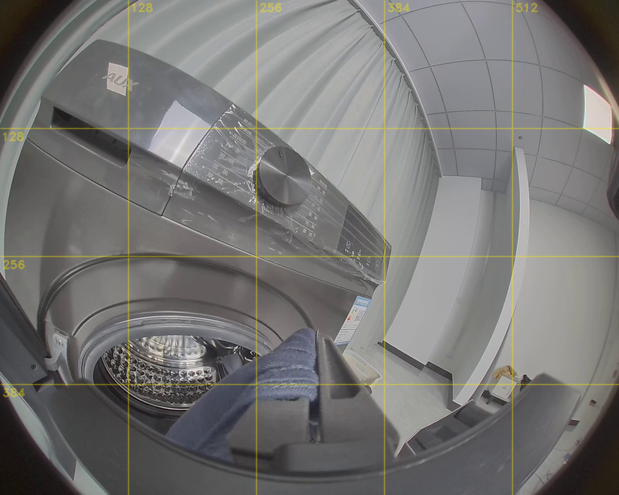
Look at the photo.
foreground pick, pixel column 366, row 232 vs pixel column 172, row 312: pixel column 172, row 312
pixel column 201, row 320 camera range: 15.2 cm
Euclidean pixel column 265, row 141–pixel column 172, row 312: 19.7 cm
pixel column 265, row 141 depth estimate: 14.8 cm
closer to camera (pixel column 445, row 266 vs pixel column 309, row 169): pixel column 309, row 169
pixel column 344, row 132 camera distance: 87.0 cm
